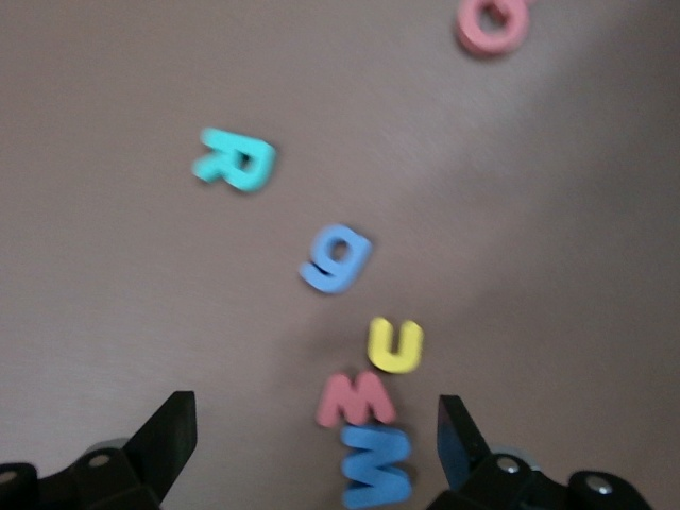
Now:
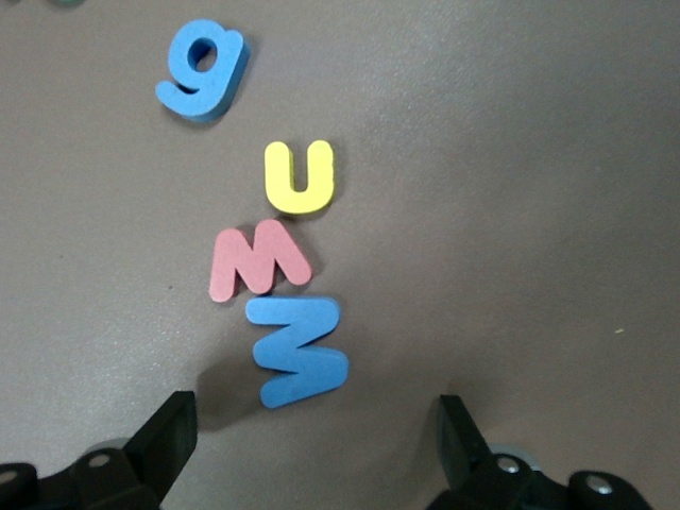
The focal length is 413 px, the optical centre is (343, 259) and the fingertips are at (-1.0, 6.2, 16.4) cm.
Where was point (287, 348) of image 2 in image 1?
[368, 467]
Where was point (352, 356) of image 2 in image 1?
[415, 481]
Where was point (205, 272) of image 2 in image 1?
[314, 401]
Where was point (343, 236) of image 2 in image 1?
[420, 391]
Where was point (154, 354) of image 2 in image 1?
[264, 453]
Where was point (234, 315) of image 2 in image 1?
[331, 435]
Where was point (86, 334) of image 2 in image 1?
[213, 431]
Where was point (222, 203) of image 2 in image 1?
[333, 351]
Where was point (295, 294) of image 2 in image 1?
[379, 428]
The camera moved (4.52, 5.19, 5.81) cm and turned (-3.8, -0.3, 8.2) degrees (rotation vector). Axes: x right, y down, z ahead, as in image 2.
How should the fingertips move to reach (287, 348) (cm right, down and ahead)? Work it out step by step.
Match in image 1: (368, 467)
Lens distortion: small
Corrected for the turn = (368, 467) rotated by (3.8, 0.3, -8.2) degrees = (396, 428)
Shift in x = 396 - 287 = 109 px
Pixels from centre = 396 - 343 = 53 px
Depth = (focal length * move right - pixels from centre * move ahead) / shift = (413 * 4.52 - 53 * 5.81) / 109 = (1866.76 - 307.93) / 109 = 1558.83 / 109 = 14.3 cm
Right of the camera = (x - centre x) * depth / focal length = (287 - 343) * 14.3 / 413 = -1.9 cm
Down from the camera = (y - centre y) * depth / focal length = (348 - 259) * 14.3 / 413 = 3.1 cm
From the fingertips = (right, down, depth) - fingertips = (-1.9, 3.1, 14.3) - (-1.0, 6.2, 16.4) = (-0.9, -3.1, -2.1) cm
Between the fingers? no
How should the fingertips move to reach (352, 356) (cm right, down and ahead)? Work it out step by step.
Match in image 1: (415, 481)
Lens distortion: small
Corrected for the turn = (415, 481) rotated by (3.8, 0.3, -8.2) degrees = (443, 435)
Shift in x = 443 - 352 = 91 px
Pixels from centre = 443 - 343 = 100 px
Depth = (focal length * move right - pixels from centre * move ahead) / shift = (413 * 4.52 - 100 * 5.81) / 91 = (1866.76 - 581) / 91 = 1285.76 / 91 = 14.1 cm
Right of the camera = (x - centre x) * depth / focal length = (352 - 343) * 14.1 / 413 = 0.3 cm
Down from the camera = (y - centre y) * depth / focal length = (356 - 259) * 14.1 / 413 = 3.3 cm
From the fingertips = (right, down, depth) - fingertips = (0.3, 3.3, 14.1) - (-1.0, 6.2, 16.4) = (1.3, -2.9, -2.3) cm
Between the fingers? no
